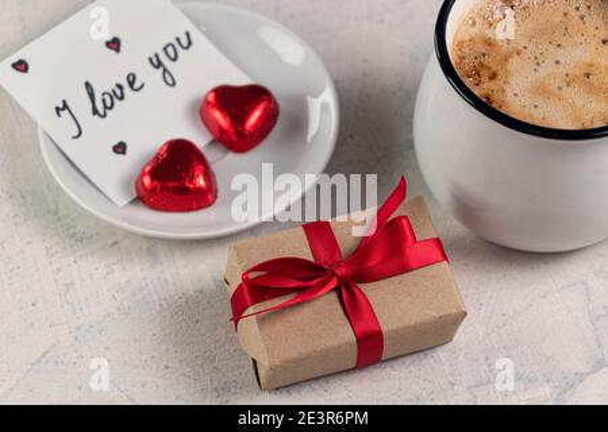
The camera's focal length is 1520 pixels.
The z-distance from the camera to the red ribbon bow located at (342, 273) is 0.57 meters.
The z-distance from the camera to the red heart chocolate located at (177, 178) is 0.61 meters.
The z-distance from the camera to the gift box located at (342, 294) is 0.57 meters.
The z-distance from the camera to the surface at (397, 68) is 0.67 meters.
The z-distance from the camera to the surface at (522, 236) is 0.59 meters.
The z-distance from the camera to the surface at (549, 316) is 0.61 meters.
